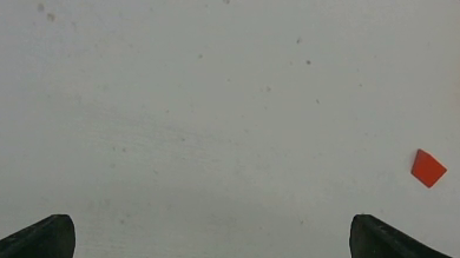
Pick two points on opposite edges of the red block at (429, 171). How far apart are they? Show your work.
Actual size ≈ 3.3 cm
Edges: (416, 159), (438, 179)
Size in pixels = √((438 − 416)² + (179 − 159)²) = 30 px
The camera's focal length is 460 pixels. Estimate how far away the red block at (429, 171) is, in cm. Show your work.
Depth = focal length × actual size / size in pixels = 460 × 3.3 / 30 = 50.6 cm
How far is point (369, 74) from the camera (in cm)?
53.2
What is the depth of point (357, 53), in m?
0.54
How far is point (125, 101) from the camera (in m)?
0.38
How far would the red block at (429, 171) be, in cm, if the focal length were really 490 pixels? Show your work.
Depth = focal length × actual size / size in pixels = 490 × 3.3 / 30 = 53.9 cm
